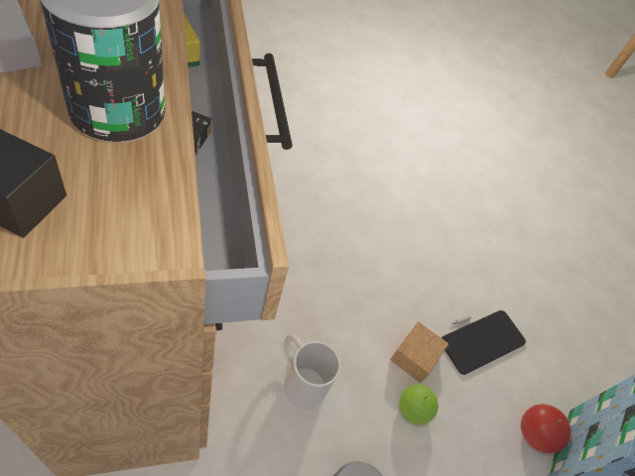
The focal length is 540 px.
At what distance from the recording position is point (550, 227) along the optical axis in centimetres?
118.4

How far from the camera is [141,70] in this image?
1.240 ft

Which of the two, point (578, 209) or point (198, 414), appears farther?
point (578, 209)

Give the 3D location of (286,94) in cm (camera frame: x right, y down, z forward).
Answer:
(-7.3, -33.7, 127.2)

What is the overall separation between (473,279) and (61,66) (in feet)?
2.846

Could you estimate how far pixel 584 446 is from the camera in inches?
31.85

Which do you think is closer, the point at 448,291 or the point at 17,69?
the point at 17,69

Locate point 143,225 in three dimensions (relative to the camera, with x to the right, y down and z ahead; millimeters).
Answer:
(-124, -9, 385)

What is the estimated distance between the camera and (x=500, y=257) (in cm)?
111.0

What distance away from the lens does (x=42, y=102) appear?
17.04 inches

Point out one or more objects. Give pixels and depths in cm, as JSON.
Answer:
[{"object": "phone", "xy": [482, 341], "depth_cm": 97.8}, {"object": "mug", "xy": [313, 369], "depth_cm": 88.8}, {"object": "box", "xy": [419, 352], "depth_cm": 90.1}]

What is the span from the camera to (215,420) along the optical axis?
0.821m

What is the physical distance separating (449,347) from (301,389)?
30.7cm

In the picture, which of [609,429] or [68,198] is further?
[609,429]

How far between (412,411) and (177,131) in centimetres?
59.3

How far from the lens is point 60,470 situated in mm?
702

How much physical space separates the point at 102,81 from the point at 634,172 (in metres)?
1.354

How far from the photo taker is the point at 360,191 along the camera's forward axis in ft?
3.743
